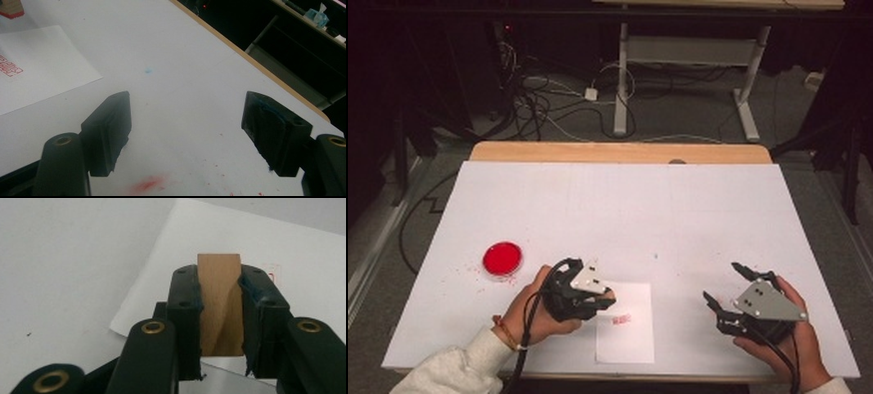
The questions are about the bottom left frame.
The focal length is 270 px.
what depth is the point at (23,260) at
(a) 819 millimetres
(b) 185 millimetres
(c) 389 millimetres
b
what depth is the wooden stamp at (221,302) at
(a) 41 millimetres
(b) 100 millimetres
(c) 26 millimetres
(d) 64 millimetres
b
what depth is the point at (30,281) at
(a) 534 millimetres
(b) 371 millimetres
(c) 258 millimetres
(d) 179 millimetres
d
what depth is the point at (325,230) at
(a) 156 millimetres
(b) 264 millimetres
a
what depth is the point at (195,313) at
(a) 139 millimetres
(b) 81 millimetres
b
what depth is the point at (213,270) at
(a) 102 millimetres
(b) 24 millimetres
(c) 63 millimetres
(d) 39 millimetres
a
